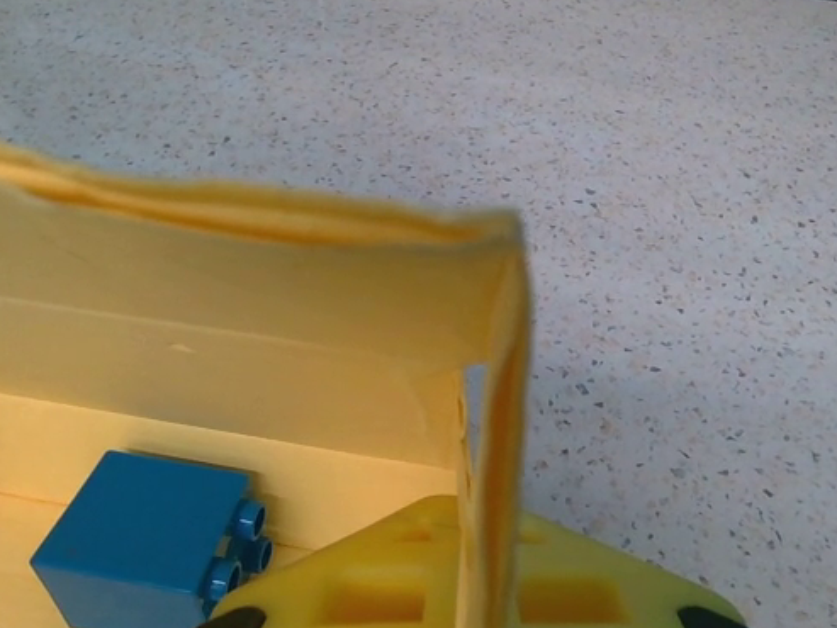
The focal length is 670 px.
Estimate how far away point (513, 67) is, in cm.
36.7
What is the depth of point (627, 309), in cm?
25.2
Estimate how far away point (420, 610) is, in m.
0.071
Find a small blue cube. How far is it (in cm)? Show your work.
Position in the image: (157, 537)
Endpoints: (51, 530), (262, 570)
Span in pixels = √((262 - 51)² + (570 - 530)²) = 215 px
True span ≈ 4.9 cm
Depth = focal length × true span / span in pixels = 670 × 4.9 / 215 = 15.3 cm
